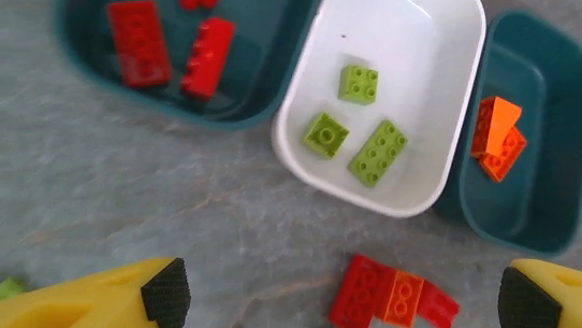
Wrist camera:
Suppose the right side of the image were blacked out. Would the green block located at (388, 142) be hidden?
yes
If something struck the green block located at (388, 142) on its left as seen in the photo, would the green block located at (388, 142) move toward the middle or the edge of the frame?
the edge
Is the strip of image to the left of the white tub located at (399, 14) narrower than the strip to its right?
no
